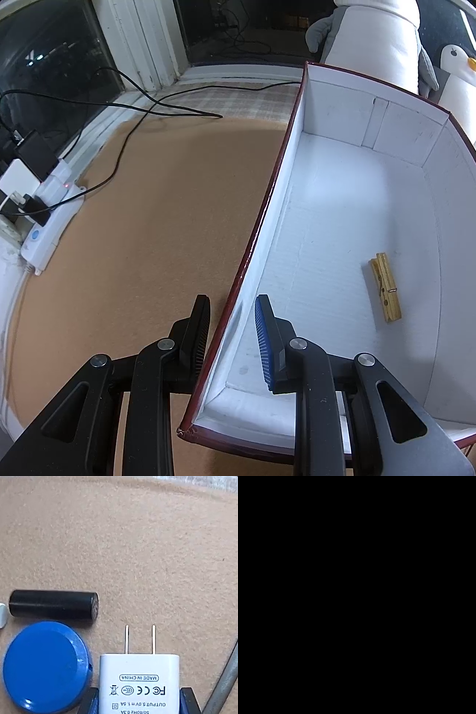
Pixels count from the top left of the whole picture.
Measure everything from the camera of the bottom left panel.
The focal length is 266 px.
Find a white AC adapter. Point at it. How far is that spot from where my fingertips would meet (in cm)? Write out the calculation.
Where the fingertips would meet: at (140, 699), depth ≈ 12.9 cm
White AC adapter: at (138, 710), depth ≈ 10.8 cm
Forward = object depth − fingertip depth = 10.8 − 12.9 = -2.1 cm
Right of the fingertips ≈ -0.1 cm
Down from the fingertips ≈ -0.1 cm
Total distance = √(forward² + right² + down²) = √((-2.1)² + (-0.1)² + (-0.1)²) = 2.1 cm
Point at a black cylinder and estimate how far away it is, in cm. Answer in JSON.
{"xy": [53, 605], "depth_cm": 13.9}
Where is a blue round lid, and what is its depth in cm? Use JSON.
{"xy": [47, 668], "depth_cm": 12.7}
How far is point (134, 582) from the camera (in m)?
0.158
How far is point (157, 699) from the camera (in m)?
0.109
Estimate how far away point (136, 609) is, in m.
0.152
